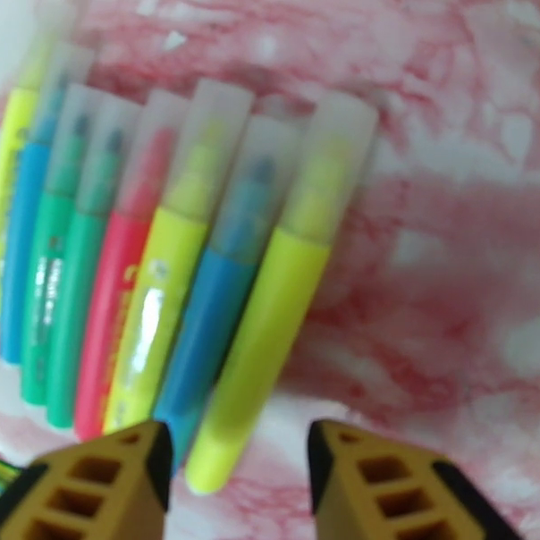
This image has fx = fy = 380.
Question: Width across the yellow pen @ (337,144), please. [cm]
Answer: 1.5 cm

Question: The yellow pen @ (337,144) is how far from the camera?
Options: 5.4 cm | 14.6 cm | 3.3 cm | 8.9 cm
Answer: 8.9 cm

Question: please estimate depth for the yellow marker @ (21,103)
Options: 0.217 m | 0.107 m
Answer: 0.107 m

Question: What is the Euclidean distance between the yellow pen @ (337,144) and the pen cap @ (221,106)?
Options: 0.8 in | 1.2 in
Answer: 1.2 in

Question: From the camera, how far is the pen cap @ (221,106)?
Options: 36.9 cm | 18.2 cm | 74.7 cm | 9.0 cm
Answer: 9.0 cm

